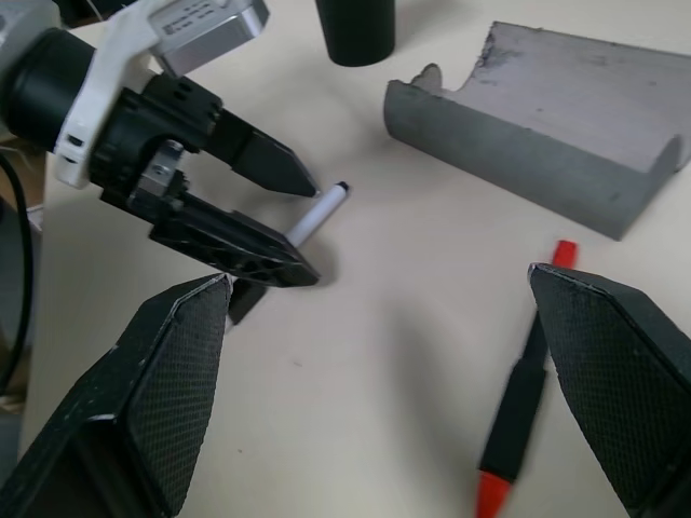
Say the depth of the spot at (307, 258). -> Roughly 21.9 cm from the viewpoint.
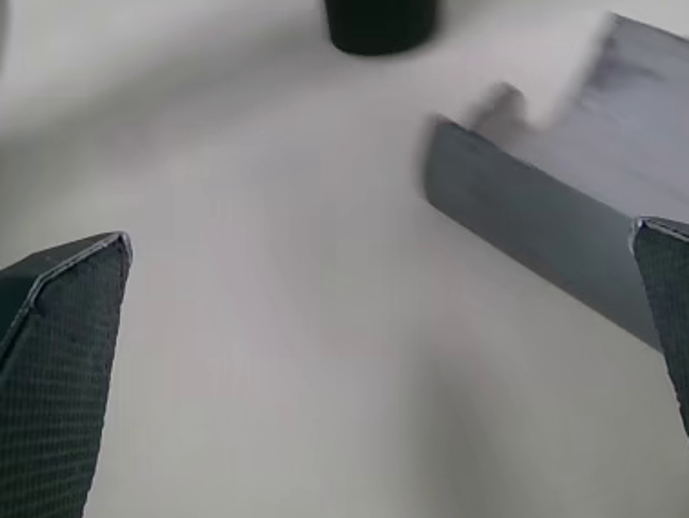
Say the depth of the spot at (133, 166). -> Roughly 29.5 cm from the viewpoint.
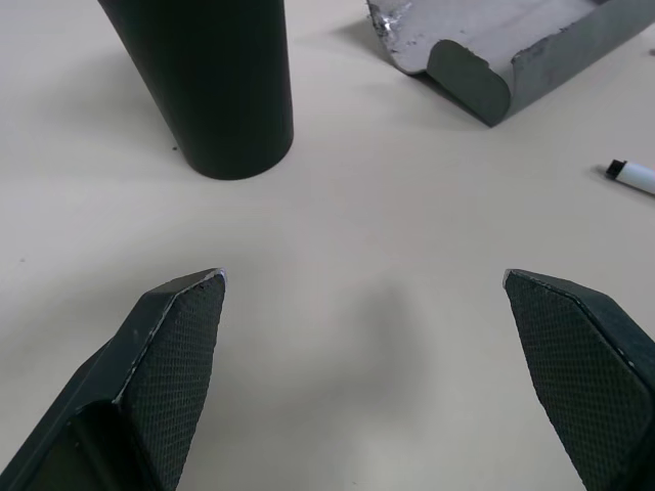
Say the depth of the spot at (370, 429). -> Roughly 12.5 cm from the viewpoint.
